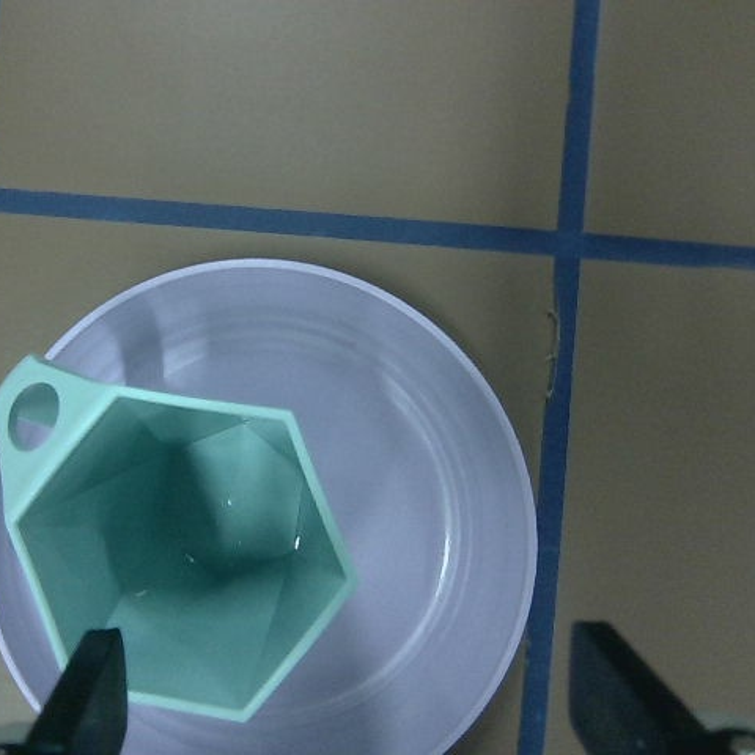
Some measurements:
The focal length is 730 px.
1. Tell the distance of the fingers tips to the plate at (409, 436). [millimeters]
From the end effector fingertips to the plate at (409, 436) it is 126 millimeters.
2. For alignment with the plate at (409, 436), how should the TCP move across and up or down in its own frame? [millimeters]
The in-plane displacement from the gripper axis to the plate at (409, 436) amounts to 34 millimeters right and 23 millimeters up.
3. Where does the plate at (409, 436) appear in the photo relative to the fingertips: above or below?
In the photo, the plate at (409, 436) is above the fingertips.
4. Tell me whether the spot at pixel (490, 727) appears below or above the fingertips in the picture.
The spot at pixel (490, 727) appears below the fingertips in the picture.
